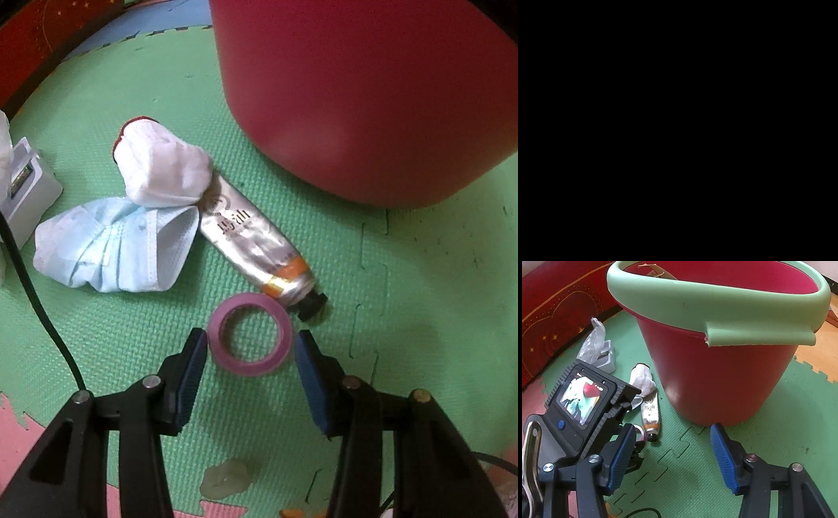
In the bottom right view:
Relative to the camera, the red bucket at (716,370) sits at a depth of 144 millimetres.
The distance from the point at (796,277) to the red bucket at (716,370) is 190 millimetres.
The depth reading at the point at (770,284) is 200 millimetres.
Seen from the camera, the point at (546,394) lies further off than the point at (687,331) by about 304 millimetres.
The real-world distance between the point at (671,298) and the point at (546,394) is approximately 535 millimetres.
